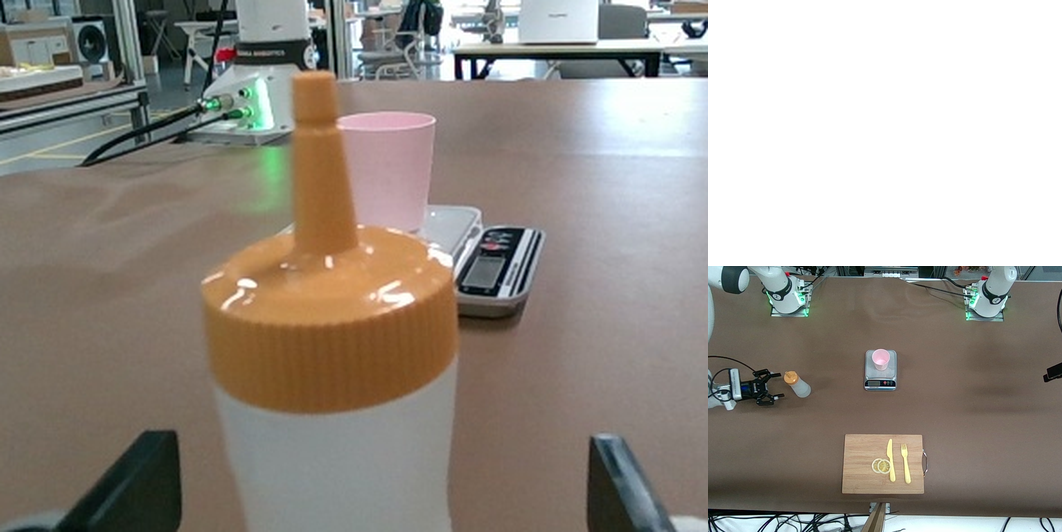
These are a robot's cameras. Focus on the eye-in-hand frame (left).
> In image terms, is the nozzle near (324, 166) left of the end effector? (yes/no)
yes
